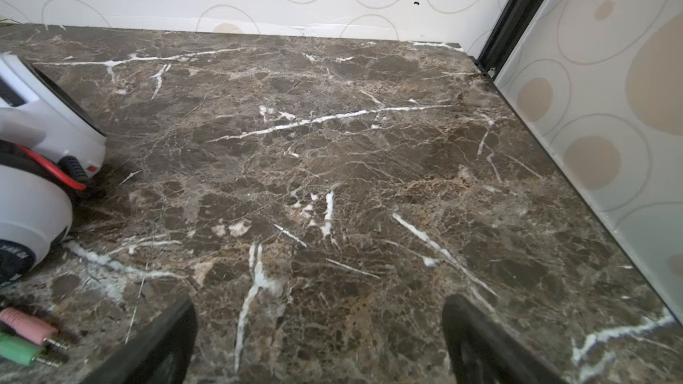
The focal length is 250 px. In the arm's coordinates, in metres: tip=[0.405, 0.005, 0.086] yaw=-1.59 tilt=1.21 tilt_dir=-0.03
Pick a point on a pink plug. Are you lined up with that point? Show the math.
Pink plug: at (32, 329)
Going straight down, the gripper lands at: (311, 347)
Error right in the image ≈ -0.164 m
Error up in the image ≈ 0.008 m
Image right, in the arm's axes = (cos(yaw), sin(yaw)) = (cos(-1.59), sin(-1.59)) = (-0.019, -1.000)
Image up, in the arm's axes = (-sin(yaw), cos(yaw)) = (1.000, -0.019)
Move = error right * image right + error up * image up = -0.164 * (-0.019, -1.000) + 0.008 * (1.000, -0.019) = (0.011, 0.164) m
Goal = tip + move = (0.405, 0.005) + (0.011, 0.164) = (0.416, 0.169) m
Distance to move = sqrt(0.011^2 + 0.164^2) = 0.164 m
Lined up (within 0.02 m)? 0.164 >= 0.02, so no
